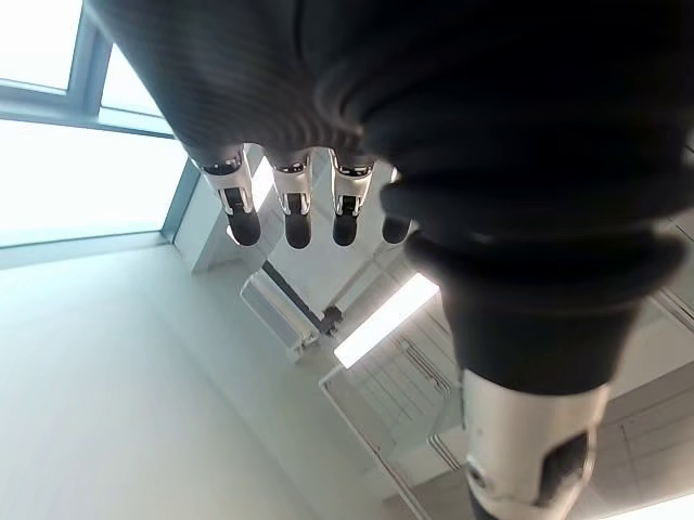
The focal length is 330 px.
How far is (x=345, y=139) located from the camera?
0.094 metres

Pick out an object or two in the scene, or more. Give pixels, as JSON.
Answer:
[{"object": "long light", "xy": [385, 319]}]

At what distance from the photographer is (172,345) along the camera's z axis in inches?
62.41

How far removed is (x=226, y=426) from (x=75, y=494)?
52.7cm

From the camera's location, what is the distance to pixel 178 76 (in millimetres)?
75

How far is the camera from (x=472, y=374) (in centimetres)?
7.1

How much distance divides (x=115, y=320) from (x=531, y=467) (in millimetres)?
1878

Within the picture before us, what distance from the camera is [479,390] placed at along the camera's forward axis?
69 millimetres

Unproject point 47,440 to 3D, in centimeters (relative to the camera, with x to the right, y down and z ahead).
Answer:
(-106.0, 59.1, 110.2)

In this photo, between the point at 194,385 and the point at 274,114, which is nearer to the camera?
the point at 274,114

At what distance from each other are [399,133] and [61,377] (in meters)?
1.713

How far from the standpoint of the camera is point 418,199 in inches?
2.49

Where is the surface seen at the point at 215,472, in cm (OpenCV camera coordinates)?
(-56.1, 81.3, 129.7)

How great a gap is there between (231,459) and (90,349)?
29.84 inches

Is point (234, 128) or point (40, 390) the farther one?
point (40, 390)

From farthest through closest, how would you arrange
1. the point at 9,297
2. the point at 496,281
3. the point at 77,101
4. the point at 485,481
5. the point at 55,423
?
the point at 77,101
the point at 9,297
the point at 55,423
the point at 485,481
the point at 496,281

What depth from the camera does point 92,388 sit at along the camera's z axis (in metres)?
1.284

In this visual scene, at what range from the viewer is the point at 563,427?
6.4cm
